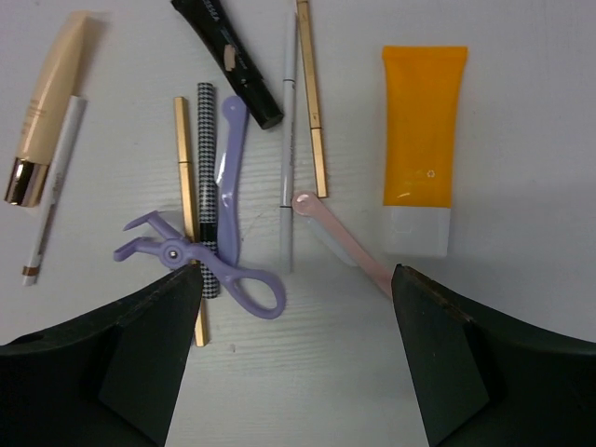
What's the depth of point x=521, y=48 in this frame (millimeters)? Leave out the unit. 199
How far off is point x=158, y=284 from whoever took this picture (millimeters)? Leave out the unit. 118
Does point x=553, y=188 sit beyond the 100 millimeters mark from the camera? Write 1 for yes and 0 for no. 1
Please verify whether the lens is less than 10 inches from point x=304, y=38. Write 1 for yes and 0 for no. 1
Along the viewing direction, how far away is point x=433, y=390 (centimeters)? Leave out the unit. 10.2
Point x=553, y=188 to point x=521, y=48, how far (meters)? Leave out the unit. 0.079
